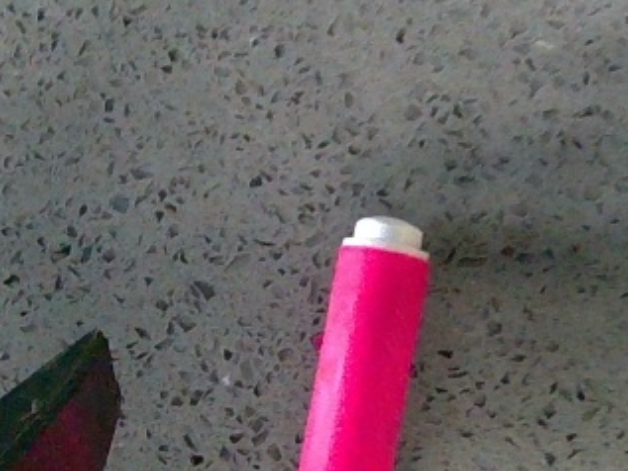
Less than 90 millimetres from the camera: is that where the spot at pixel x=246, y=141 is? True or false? false
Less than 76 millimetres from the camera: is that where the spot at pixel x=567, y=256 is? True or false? false
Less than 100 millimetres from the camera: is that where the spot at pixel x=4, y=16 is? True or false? false
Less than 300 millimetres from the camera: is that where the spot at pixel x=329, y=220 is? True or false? true
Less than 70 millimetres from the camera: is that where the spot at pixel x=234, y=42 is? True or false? false
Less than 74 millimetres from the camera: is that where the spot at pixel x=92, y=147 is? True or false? false
